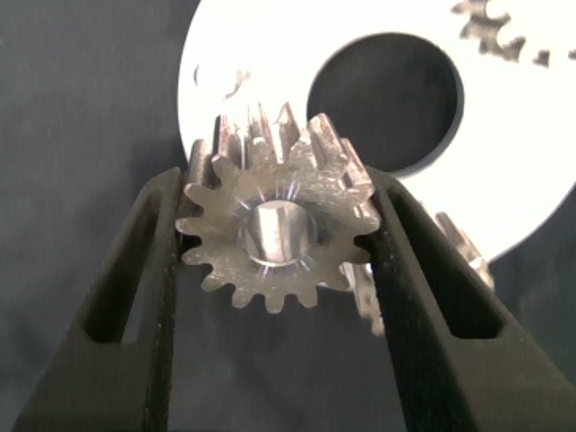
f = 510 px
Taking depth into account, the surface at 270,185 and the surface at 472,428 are 5 centimeters apart.
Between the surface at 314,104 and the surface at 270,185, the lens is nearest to the surface at 270,185.
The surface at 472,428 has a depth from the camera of 7 centimeters.
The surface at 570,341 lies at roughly 21 centimeters from the camera.
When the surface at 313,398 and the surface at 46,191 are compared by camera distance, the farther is the surface at 313,398.
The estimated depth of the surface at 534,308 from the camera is 21 centimeters.
